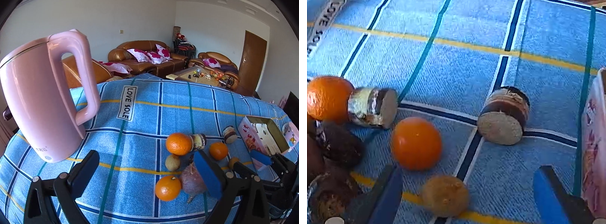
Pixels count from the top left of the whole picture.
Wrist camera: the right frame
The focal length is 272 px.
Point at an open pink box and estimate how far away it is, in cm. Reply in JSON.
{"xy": [595, 149], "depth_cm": 14.9}
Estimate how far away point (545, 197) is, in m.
0.092
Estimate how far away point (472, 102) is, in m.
0.231
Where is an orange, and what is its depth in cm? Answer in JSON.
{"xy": [416, 142], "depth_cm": 16.9}
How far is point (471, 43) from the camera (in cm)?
26.5
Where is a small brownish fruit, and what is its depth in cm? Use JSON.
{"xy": [444, 195], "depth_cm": 14.5}
